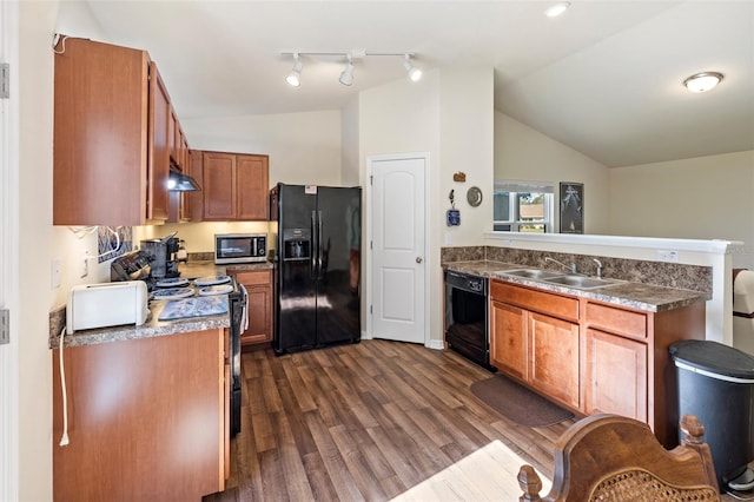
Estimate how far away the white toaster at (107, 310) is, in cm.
156.2
